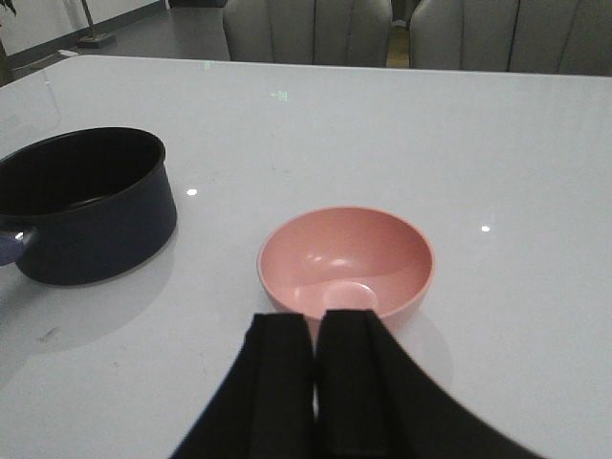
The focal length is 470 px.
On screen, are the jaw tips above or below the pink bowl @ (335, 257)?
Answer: below
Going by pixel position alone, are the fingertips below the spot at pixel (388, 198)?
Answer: yes
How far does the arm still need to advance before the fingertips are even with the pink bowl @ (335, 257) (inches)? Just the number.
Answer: 11.0
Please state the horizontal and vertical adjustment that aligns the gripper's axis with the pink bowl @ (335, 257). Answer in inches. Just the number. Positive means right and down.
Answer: (+0.9, +4.2)
